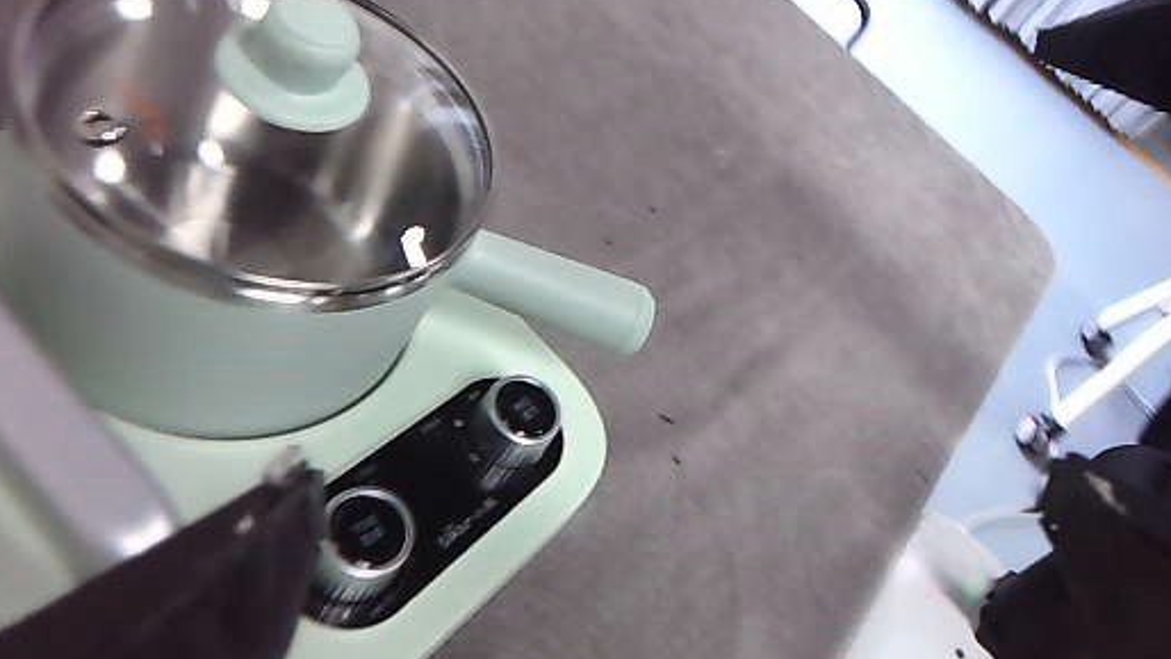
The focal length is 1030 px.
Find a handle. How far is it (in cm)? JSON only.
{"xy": [520, 277], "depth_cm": 41.3}
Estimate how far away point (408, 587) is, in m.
0.36
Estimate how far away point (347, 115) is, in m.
0.35
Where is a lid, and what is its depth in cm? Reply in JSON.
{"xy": [238, 121], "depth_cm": 34.3}
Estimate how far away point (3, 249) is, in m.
0.35
